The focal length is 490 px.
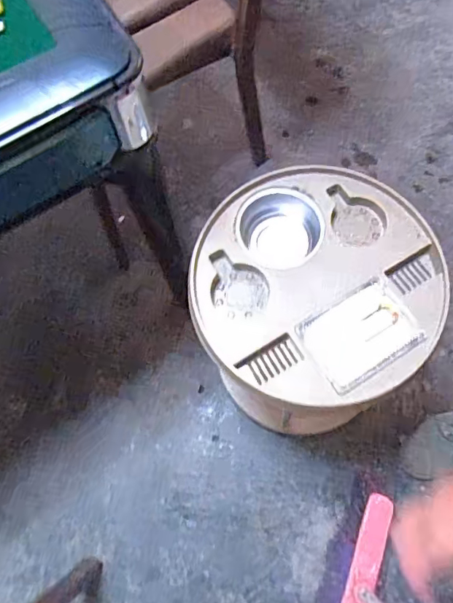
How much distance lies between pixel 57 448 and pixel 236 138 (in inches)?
36.96

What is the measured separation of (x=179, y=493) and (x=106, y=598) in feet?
0.77

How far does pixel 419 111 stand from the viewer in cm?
141.6

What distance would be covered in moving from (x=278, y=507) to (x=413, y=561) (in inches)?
25.29

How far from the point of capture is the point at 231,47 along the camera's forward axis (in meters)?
1.00

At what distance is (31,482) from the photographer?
1.14m

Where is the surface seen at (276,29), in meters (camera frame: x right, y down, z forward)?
(0.165, -0.906, 1.553)

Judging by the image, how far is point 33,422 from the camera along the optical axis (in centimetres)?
116.7

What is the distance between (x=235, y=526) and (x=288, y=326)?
0.57m

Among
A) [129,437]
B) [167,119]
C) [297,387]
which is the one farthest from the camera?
[167,119]

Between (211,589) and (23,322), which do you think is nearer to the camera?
(211,589)

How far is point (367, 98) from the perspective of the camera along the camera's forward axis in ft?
4.71

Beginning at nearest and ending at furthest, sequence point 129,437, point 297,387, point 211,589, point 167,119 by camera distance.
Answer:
point 297,387, point 211,589, point 129,437, point 167,119

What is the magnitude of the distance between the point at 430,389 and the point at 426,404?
3.6cm

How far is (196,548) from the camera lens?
105.9 cm

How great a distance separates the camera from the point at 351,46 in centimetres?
151.7

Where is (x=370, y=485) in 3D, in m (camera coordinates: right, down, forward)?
(0.306, 0.386, 1.067)

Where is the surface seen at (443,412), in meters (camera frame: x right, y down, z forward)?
(0.487, 0.244, 1.105)

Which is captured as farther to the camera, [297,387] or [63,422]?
[63,422]

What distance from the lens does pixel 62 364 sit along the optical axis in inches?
48.29

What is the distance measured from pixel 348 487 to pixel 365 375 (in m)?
0.53

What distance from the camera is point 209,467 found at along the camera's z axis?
111.9 centimetres

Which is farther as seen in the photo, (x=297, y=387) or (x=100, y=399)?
(x=100, y=399)
